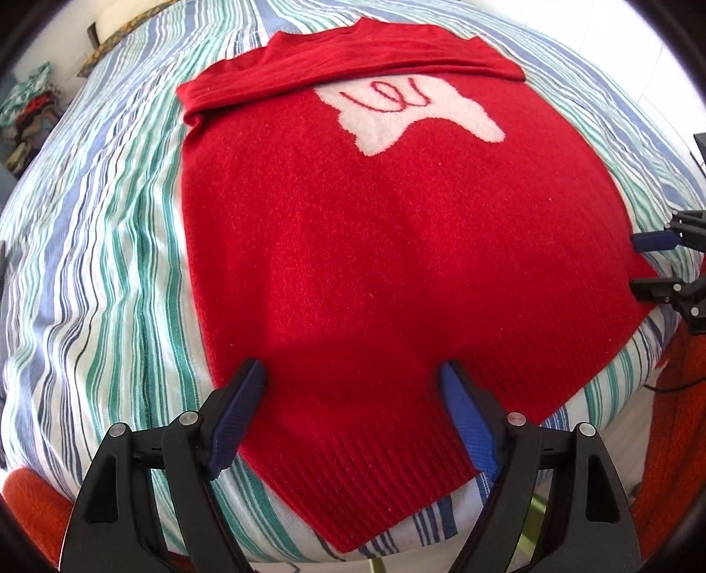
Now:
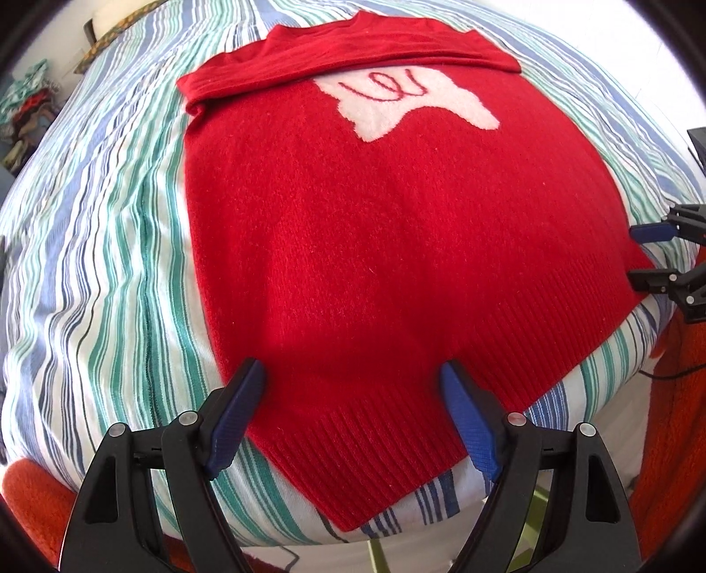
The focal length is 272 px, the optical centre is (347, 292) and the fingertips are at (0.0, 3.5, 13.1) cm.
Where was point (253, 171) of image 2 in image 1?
[250, 186]
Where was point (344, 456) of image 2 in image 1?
[343, 481]
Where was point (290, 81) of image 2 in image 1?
[289, 91]
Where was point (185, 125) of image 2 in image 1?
[184, 135]
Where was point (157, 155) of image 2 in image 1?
[155, 167]
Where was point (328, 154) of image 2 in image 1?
[327, 170]
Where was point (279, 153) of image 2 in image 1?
[277, 167]
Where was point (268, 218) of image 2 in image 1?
[266, 238]
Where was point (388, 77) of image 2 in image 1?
[391, 87]
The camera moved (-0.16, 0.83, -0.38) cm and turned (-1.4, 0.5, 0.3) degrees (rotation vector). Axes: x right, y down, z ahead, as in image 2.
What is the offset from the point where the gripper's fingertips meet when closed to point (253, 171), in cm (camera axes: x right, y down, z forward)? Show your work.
In image 1: (250, 186)
Lens distortion: too large to triangulate
Depth ≈ 15.2 cm
Right of the camera ≈ -5.9 cm
Down from the camera ≈ -7.6 cm
From the fingertips = (right, down, depth) − fingertips = (-5.9, -7.6, 15.2) − (0.0, 3.5, 13.1) = (-5.9, -11.1, 2.1) cm
Is that point where the fingertips would close? no
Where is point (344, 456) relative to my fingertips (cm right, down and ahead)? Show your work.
In image 1: (343, 481)
Lens distortion: too large to triangulate
Depth ≈ 9.9 cm
Right of the camera ≈ -0.1 cm
Down from the camera ≈ 6.9 cm
From the fingertips = (right, down, depth) − fingertips = (-0.1, 6.9, 9.9) − (0.0, 3.5, 13.1) = (-0.1, 3.4, -3.2) cm
Is that point where the fingertips would close? no
